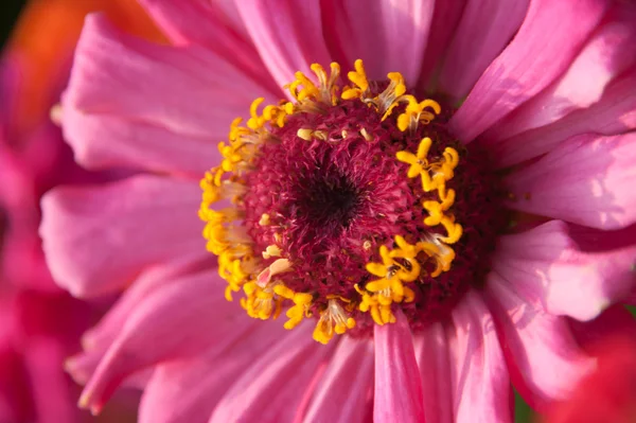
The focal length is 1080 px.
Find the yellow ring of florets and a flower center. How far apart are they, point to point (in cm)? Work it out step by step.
Yellow ring of florets: pixel (392, 261), depth ≈ 8.7 cm
Flower center: pixel (348, 207), depth ≈ 9.0 cm
Difference in the image plane ≈ 0.6 cm
Depth difference = 9.0 - 8.7 = 0.3 cm
Straight-line distance = √(difference in the image plane² + depth difference²) = √(0.6² + 0.3²) = 0.7 cm
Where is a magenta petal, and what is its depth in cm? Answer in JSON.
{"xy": [151, 102], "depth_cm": 9.9}
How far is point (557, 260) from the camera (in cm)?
8.3
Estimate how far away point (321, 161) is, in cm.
9.0
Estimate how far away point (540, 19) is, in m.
0.081
